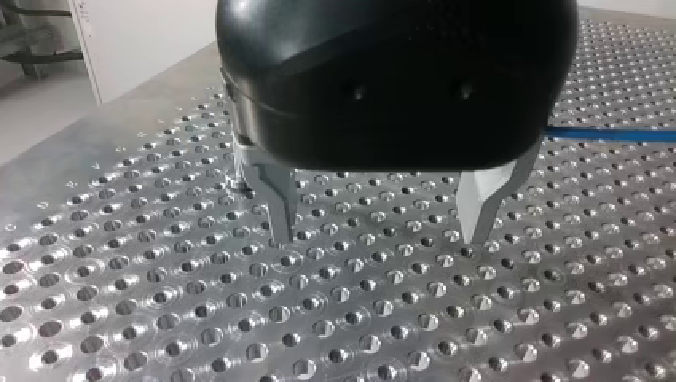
the spot at <271, 314> vs the spot at <107, 171> farther	The spot at <107, 171>.
camera range gap the spot at <161, 93> over the spot at <554, 239>	106 millimetres.
line length the spot at <55, 158> to the spot at <161, 93>	100 millimetres.
straight-line distance the spot at <554, 239> to the spot at <271, 314>	152 millimetres.
the spot at <231, 199> depth (from camera)	267 millimetres.
less depth (the spot at <134, 323> vs the spot at <55, 158>)	The spot at <134, 323>.
direct distance the spot at <231, 199>–the spot at <107, 171>	76 millimetres.
